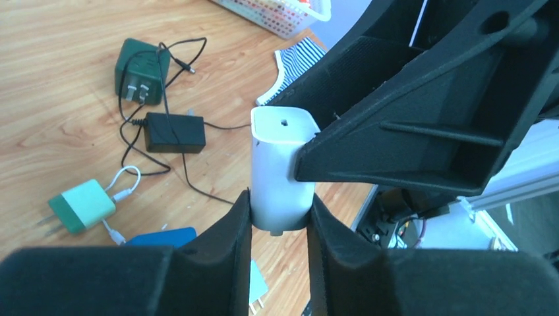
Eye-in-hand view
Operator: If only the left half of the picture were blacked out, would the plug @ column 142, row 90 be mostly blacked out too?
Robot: yes
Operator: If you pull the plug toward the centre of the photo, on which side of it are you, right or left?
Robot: right
